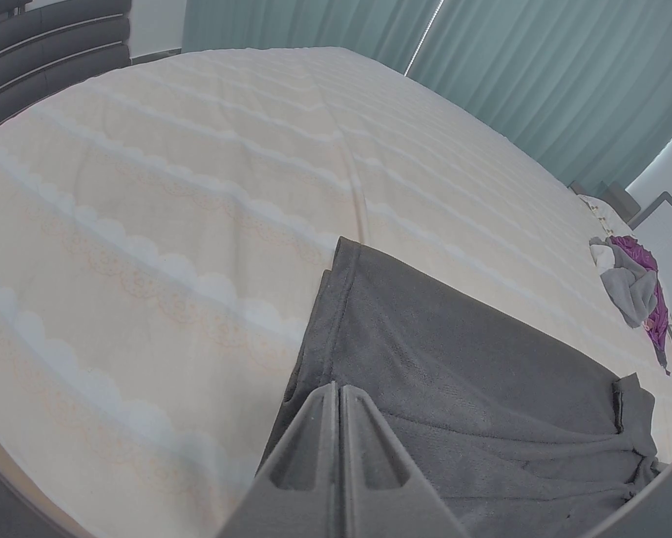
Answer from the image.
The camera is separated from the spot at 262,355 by 5.1 inches.
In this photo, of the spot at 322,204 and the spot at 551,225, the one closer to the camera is the spot at 322,204.
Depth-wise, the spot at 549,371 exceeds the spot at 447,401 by 1.8 inches.
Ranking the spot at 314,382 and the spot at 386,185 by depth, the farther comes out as the spot at 386,185.
